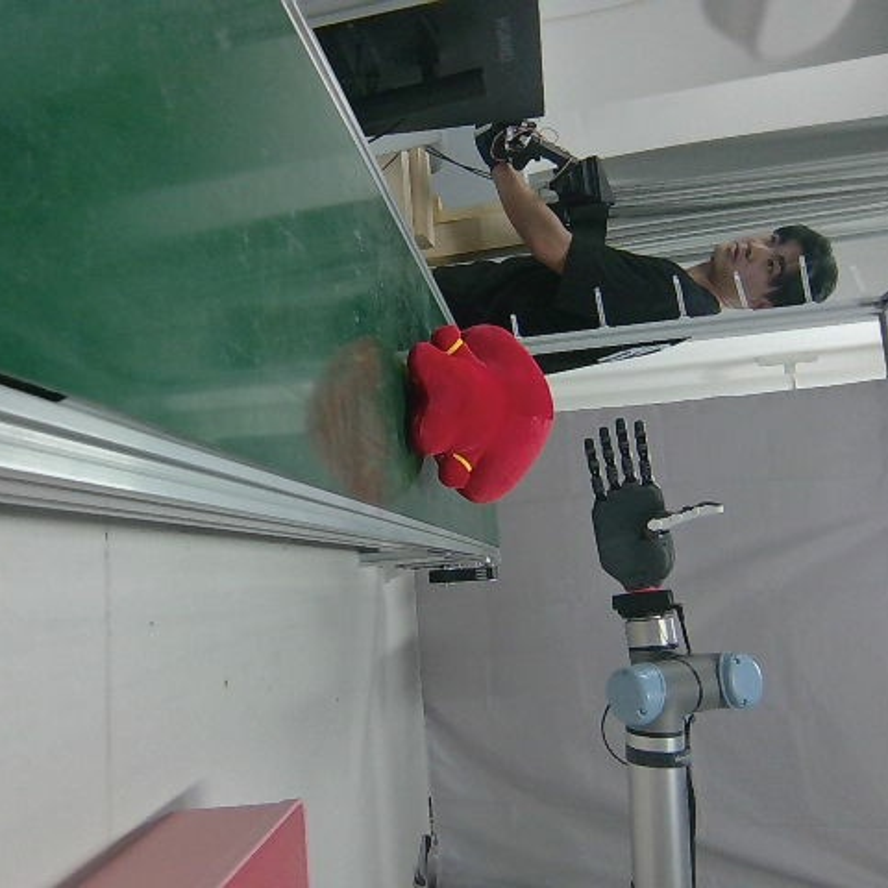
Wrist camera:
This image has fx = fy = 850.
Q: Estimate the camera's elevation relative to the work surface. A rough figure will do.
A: 5 inches.
